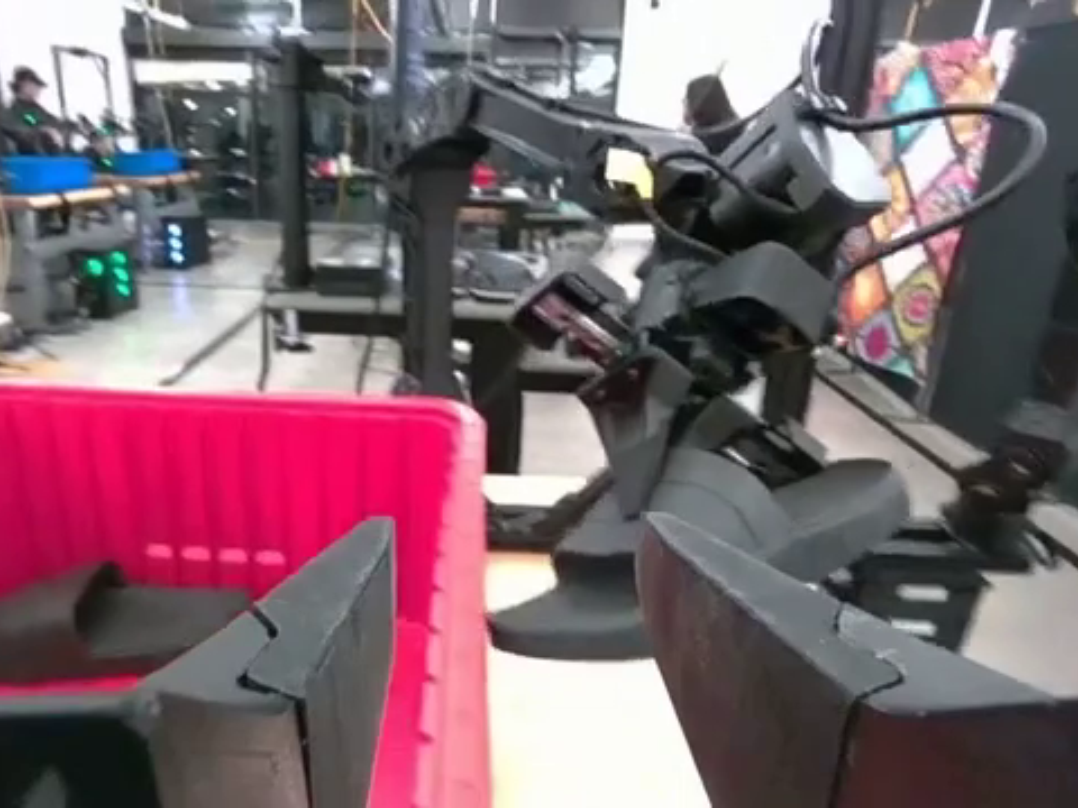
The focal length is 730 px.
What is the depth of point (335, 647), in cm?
6.8
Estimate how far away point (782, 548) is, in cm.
32.2
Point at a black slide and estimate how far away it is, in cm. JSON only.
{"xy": [86, 627], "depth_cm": 54.9}
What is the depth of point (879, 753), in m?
0.06
